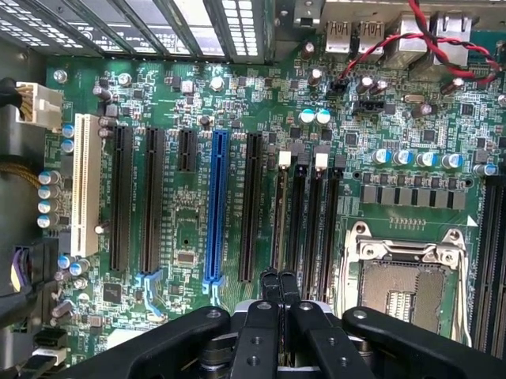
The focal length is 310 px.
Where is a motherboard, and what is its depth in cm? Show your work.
Pixel: (201, 175)
Opposite edges: (39, 208), (484, 186)
Apparent size = √((484 − 39)² + (208 − 186)²) = 446 px
True size ≈ 27.1 cm
Depth = focal length × true size ÷ apparent size = 310 × 27.1 ÷ 446 = 18.8 cm
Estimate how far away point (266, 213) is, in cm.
19.2
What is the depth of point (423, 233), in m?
0.188
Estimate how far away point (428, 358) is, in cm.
8.1
